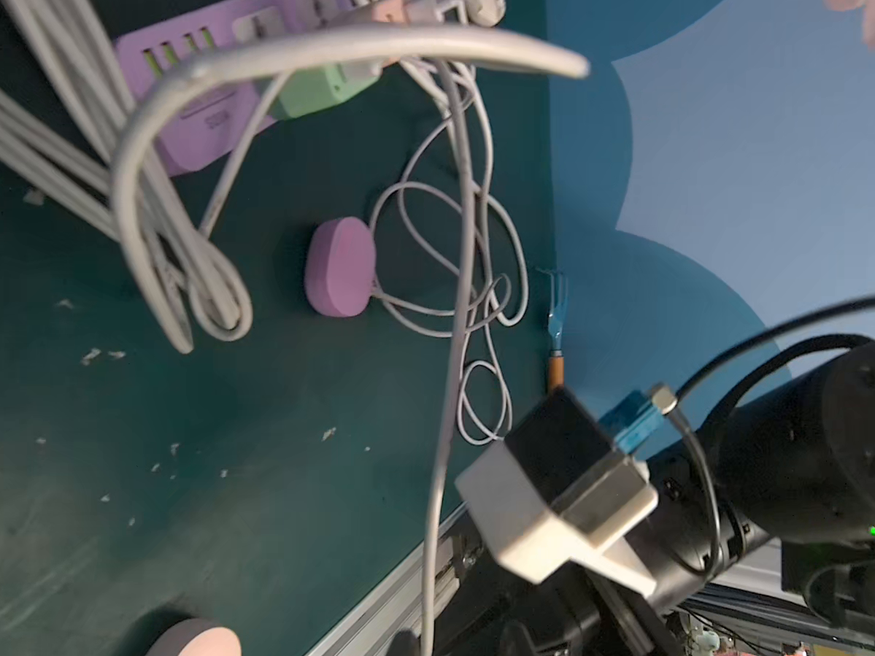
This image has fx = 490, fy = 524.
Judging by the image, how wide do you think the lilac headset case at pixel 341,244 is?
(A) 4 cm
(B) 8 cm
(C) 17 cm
A
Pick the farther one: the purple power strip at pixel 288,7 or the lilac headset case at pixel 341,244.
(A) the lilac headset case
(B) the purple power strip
A
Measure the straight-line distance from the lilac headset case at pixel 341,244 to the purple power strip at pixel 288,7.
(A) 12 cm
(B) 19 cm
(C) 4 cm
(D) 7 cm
A
